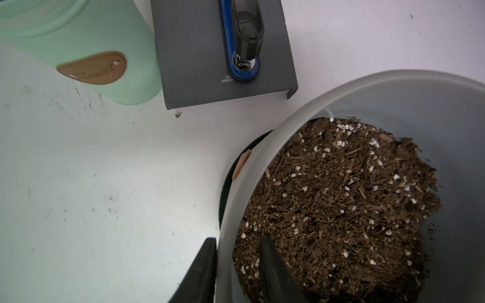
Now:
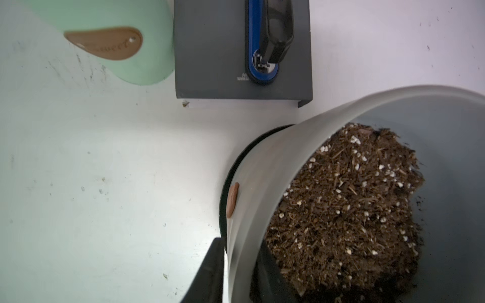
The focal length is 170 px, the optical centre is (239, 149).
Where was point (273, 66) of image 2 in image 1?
[254, 62]
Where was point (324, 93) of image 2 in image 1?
[311, 81]
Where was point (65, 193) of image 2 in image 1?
[78, 217]
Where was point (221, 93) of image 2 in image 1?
[208, 97]
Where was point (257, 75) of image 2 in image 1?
[239, 74]
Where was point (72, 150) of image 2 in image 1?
[80, 175]
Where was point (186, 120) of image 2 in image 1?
[181, 130]
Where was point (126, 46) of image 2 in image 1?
[112, 69]
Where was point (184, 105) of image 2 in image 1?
[177, 116]
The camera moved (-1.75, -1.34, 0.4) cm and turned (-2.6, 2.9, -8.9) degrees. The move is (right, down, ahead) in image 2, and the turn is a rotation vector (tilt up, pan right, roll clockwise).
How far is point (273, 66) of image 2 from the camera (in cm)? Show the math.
Match in image 1: (254, 62)
Lens distortion: small, but non-square pixels can throw off triangulation
Depth ≈ 20.4 cm
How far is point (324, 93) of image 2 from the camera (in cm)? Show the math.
Match in image 1: (311, 81)
Lens distortion: small
With the camera's turn undone = (311, 81) rotated by (2.6, -2.9, 8.9) degrees = (312, 85)
Disparity in x = 312 - 324 = -12 px
Pixels from centre = 312 - 239 = 73 px
Depth = (focal length · move right - pixels from centre · move ahead) / disparity = (170 · (-1.75) - 73 · 0.4) / (-12) = (-297.5 - 29.2) / (-12) = -326.7 / (-12) = 27.2 cm
